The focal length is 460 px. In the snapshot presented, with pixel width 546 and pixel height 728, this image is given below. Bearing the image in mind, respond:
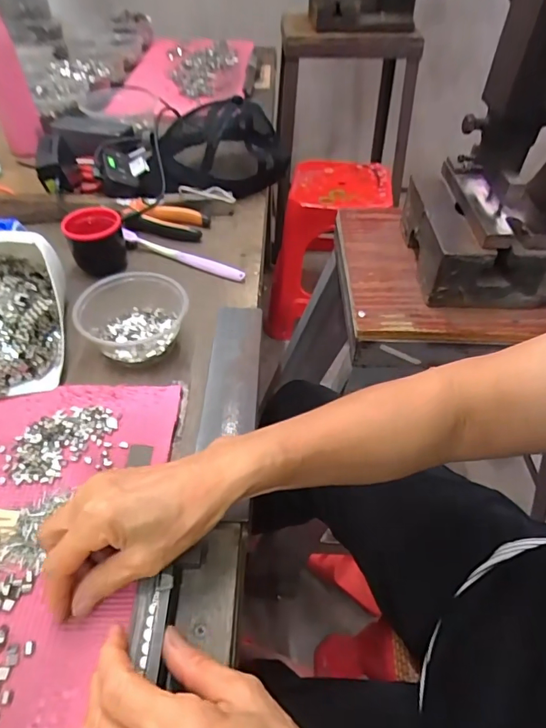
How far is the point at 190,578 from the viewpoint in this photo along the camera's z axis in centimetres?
33.1

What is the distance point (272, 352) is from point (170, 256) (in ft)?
3.060

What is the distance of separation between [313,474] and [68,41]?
1281 mm

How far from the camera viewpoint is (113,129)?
2.482ft

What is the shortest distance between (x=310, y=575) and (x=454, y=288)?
0.691 m

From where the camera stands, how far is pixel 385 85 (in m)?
1.559

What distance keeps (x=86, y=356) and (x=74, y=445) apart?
0.365ft

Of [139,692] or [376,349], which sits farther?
[376,349]

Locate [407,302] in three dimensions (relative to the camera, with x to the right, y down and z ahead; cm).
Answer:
(17.2, -7.9, 59.3)

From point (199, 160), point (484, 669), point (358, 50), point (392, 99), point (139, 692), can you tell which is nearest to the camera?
point (139, 692)

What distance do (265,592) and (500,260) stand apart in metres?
0.790

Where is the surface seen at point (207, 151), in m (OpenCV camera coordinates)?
(-0.110, -0.357, 0.777)

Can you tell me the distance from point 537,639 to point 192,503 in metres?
0.233

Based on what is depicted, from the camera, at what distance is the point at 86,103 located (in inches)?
34.86

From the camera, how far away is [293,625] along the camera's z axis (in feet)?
3.071

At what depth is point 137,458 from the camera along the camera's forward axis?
0.384 meters

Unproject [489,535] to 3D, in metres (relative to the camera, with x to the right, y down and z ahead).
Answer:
(0.232, 0.184, 0.496)

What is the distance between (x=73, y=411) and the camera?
1.341ft

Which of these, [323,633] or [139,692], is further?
[323,633]

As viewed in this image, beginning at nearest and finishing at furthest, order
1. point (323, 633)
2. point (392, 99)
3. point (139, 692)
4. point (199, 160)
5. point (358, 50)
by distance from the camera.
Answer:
point (139, 692) < point (199, 160) < point (323, 633) < point (358, 50) < point (392, 99)

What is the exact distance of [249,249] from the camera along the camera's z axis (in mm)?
605

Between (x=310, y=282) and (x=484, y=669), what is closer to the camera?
(x=484, y=669)

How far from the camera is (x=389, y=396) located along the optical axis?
1.160 feet
